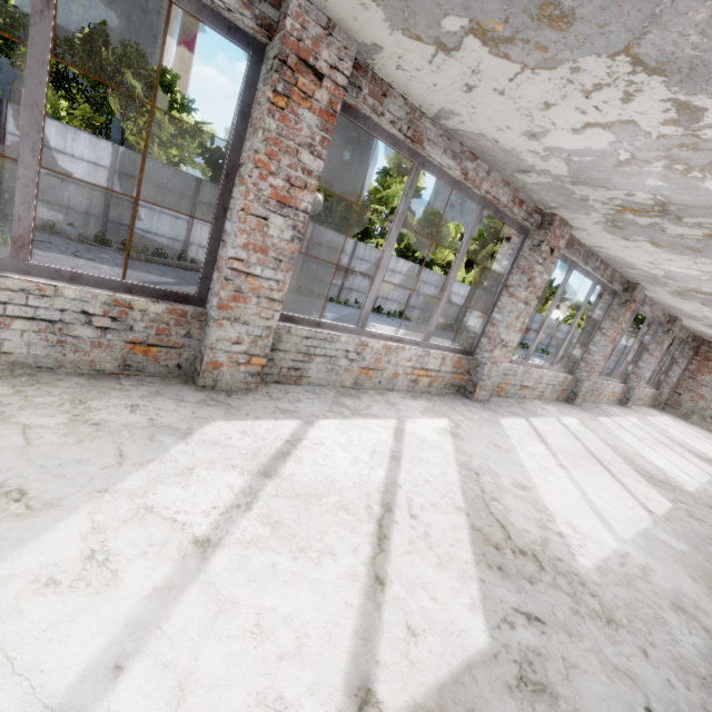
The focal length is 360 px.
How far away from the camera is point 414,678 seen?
157 cm

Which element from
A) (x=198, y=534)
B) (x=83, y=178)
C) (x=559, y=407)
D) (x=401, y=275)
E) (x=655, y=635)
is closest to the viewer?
(x=198, y=534)

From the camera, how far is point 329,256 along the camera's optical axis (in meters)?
20.3

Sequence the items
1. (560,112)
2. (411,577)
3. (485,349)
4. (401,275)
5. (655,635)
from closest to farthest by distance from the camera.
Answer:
1. (411,577)
2. (655,635)
3. (560,112)
4. (485,349)
5. (401,275)

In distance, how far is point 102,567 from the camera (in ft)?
5.13

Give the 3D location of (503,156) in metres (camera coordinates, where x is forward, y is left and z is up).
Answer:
(4.05, -1.68, 2.27)

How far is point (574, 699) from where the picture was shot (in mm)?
1728

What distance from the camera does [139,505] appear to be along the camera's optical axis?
1.92 meters

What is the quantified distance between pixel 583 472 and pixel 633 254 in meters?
3.92

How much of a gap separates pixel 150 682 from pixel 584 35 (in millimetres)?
3717

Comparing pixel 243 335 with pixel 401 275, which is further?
pixel 401 275

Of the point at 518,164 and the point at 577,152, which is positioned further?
the point at 518,164

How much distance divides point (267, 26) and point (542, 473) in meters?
5.06

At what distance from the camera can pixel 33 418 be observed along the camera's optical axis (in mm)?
2264

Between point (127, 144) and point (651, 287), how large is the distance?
77.9 meters

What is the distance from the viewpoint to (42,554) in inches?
60.3

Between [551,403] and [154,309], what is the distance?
834 centimetres

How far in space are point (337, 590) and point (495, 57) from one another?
3.54 metres

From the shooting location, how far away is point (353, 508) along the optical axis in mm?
2484

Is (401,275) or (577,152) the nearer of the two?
(577,152)

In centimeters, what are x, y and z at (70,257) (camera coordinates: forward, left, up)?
(1070, 858, 296)

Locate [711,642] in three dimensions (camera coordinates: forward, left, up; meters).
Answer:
(2.44, -2.44, -1.96)

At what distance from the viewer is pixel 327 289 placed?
21109 millimetres
